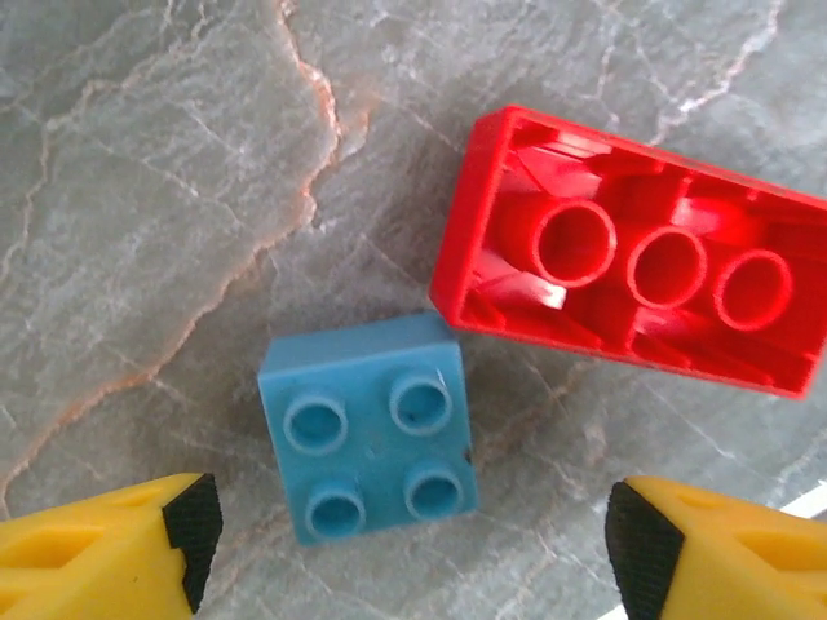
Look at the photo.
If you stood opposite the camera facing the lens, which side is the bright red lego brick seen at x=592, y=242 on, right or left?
left
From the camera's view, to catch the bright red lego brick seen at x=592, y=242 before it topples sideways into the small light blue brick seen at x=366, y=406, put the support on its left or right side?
left
